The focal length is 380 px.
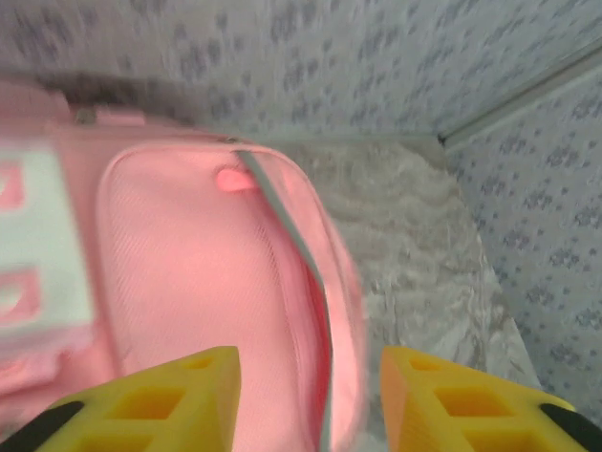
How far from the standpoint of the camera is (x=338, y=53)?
0.386 metres

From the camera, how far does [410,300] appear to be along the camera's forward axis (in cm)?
54.0

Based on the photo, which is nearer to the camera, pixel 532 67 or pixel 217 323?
pixel 217 323

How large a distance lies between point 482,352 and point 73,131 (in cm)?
62.9

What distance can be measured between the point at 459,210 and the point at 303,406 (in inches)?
22.14

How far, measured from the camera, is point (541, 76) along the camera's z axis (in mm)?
635

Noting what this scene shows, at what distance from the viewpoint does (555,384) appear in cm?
71.4

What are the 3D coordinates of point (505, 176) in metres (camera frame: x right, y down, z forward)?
(0.404, -0.098, 0.734)

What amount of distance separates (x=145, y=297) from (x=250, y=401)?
0.087m

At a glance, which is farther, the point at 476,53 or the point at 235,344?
the point at 476,53

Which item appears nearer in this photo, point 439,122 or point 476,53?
point 476,53

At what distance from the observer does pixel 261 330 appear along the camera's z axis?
0.243 metres

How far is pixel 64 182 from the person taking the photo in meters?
0.204

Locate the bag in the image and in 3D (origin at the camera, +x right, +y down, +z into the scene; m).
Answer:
[186, 265], at (-0.068, 0.023, 0.224)

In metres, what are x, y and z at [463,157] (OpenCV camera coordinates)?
(0.346, -0.146, 0.790)

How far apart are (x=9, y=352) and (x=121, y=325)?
0.047 meters

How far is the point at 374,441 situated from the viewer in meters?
0.426

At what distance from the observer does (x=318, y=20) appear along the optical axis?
329 millimetres
